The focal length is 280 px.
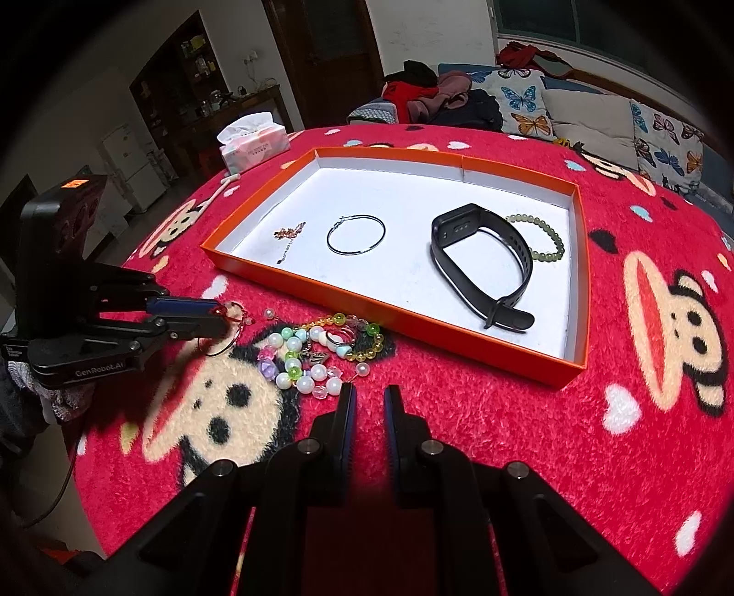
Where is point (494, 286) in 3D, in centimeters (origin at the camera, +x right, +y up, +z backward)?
(8.4, 2.0, -17.4)

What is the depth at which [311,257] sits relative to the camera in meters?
0.223

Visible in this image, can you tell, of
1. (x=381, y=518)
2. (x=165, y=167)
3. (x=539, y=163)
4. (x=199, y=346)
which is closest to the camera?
(x=381, y=518)

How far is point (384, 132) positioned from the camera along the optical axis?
0.393 metres

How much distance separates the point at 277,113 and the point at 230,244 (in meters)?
2.599

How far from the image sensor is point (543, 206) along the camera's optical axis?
0.212 metres

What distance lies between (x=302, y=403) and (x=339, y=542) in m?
0.080

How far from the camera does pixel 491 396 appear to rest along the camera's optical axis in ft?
0.449

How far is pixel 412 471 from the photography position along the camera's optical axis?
7.3 centimetres

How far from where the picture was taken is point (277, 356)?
0.568ft

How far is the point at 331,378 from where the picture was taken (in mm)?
154

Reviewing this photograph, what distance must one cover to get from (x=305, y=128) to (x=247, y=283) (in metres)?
2.566

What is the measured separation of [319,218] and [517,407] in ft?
0.743

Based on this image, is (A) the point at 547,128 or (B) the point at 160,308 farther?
(A) the point at 547,128

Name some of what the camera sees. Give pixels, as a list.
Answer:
- green bead bracelet (547,251)

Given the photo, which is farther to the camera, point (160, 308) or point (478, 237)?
point (478, 237)

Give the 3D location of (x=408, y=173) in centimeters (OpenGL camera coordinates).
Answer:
(4.3, 15.4, -27.4)

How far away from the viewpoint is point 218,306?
0.627 ft
